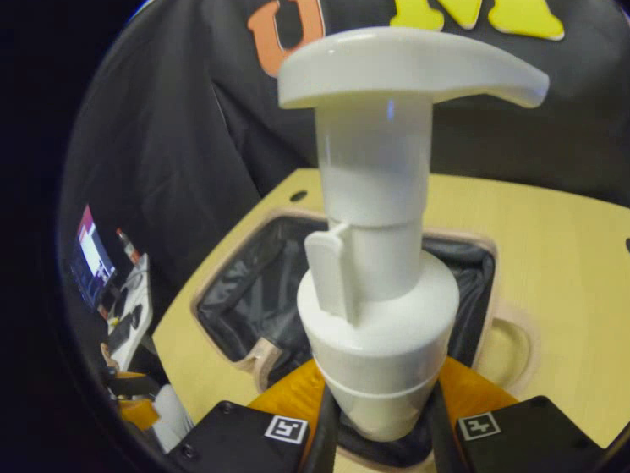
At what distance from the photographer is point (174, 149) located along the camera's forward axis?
0.756 meters

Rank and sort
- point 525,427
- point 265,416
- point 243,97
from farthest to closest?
point 243,97 > point 265,416 > point 525,427

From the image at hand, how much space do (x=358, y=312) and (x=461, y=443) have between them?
2.28 inches

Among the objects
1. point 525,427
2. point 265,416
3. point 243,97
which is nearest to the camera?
point 525,427

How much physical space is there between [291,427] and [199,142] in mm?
845

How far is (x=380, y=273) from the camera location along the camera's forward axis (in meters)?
0.064

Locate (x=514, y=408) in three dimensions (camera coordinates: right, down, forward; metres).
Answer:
(0.062, 0.065, 0.056)

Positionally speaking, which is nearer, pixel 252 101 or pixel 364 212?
pixel 364 212

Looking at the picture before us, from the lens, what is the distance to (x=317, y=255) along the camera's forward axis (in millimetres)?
65

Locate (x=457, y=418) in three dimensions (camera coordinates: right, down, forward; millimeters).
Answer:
(45, 72, 66)

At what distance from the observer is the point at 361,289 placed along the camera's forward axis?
6.7 cm

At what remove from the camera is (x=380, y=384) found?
2.75 inches

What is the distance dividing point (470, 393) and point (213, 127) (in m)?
0.832

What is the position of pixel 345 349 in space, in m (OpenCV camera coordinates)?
(0.007, 0.032, 0.064)

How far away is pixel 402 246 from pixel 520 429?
0.076 metres

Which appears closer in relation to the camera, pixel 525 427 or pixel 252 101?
pixel 525 427

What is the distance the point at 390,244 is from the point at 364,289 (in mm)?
15

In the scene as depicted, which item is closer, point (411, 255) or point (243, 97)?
point (411, 255)

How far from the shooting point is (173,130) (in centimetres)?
70.9

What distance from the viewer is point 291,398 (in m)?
0.092

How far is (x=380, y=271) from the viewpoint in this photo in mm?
64

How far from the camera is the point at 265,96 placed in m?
0.624
